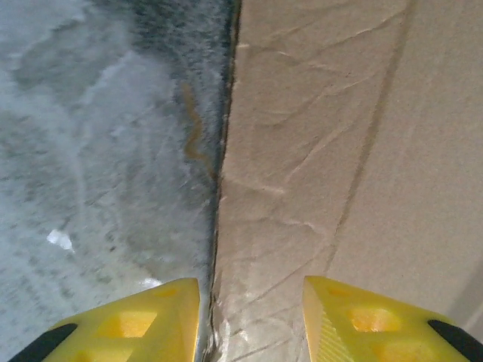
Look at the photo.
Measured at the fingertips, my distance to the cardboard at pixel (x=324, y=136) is 5.5 cm.
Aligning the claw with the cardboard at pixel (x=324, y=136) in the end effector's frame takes 2.3 cm right and 4.4 cm up.
